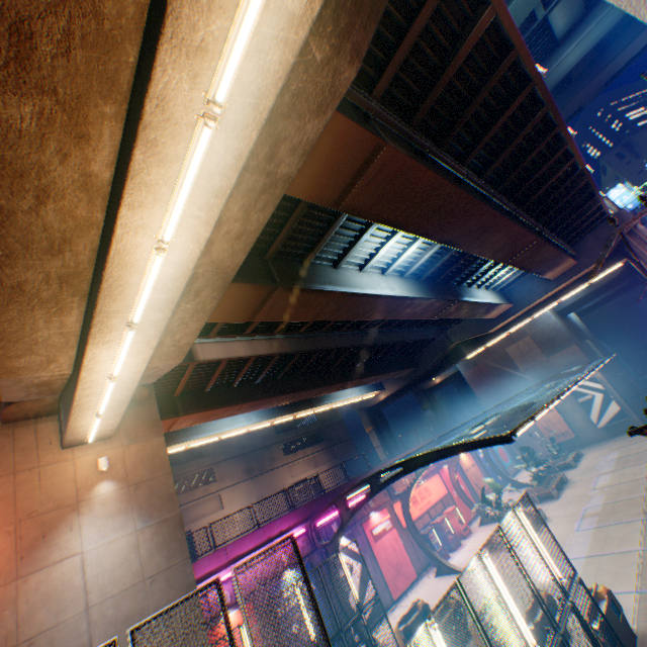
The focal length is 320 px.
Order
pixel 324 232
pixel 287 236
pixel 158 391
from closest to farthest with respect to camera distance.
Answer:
1. pixel 287 236
2. pixel 324 232
3. pixel 158 391

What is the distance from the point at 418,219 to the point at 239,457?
37.9m

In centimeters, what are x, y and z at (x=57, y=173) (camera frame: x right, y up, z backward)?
(-386, 218, -469)

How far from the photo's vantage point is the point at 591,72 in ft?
108

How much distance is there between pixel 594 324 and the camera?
70.9 m

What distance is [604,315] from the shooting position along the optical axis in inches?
2751

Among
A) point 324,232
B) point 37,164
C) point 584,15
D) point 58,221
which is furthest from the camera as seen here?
point 584,15

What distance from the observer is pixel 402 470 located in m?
13.8

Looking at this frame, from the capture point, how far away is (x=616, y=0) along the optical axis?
1922 mm

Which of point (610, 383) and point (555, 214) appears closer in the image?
point (555, 214)

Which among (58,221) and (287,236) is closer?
(58,221)

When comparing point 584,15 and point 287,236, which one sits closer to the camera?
point 287,236

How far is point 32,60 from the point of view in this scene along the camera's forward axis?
3650 mm

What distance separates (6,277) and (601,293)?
1863 inches

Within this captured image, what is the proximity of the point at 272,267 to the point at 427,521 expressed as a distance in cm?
2329

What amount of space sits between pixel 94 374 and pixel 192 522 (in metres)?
32.9

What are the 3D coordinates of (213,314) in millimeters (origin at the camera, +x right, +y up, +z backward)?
(-3679, 288, -10852)

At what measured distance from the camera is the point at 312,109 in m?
5.46

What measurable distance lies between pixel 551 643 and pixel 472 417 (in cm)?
3188

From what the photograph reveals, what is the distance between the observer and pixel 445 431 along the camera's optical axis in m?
32.4

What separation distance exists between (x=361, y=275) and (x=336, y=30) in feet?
34.9

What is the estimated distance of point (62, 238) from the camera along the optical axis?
18.2 ft

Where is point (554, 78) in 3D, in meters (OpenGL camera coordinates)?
(21.86, 23.20, -30.61)
